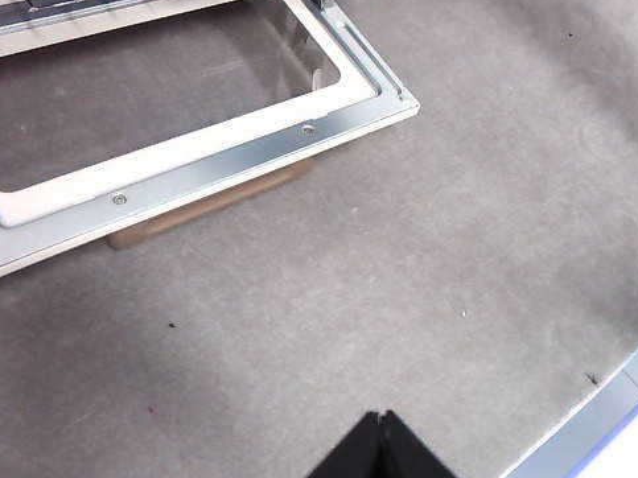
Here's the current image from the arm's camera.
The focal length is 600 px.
Gripper-frame vertical error to the cream Toshiba oven near (110, 110), in mm? Reply in plain English. Answer: The up/down offset of the cream Toshiba oven near (110, 110) from the tool axis, in the tool frame, is 55 millimetres up.
lateral delta fingertips to the cream Toshiba oven near (110, 110)
Measure in mm. Reply in plain English. Answer: The lateral shift required before the jaws line up with the cream Toshiba oven near (110, 110) is 177 millimetres to the left.
How far away along the pointing direction is the cream Toshiba oven near (110, 110) from the gripper fingertips, in mm? Reply in plain English. Answer: Ignoring sideways offset, the cream Toshiba oven near (110, 110) is ahead of the fingertips along the gripper's axis by 310 millimetres.
